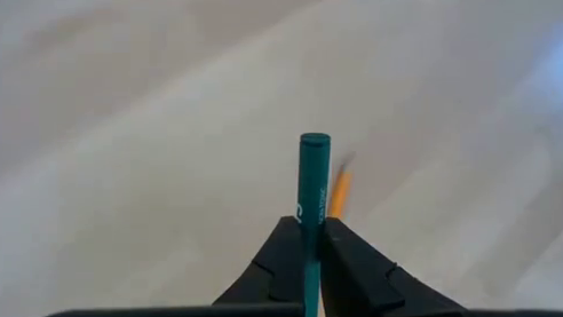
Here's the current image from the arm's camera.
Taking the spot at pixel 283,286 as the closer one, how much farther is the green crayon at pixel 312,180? 3.2 cm
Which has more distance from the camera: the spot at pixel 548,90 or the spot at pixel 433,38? the spot at pixel 548,90
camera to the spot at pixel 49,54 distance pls 19.1 cm
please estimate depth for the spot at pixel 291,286 6.6 cm
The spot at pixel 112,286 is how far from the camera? 19.4 cm
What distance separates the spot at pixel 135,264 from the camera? 19.9 cm
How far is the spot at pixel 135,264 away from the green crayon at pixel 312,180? 14.4 cm
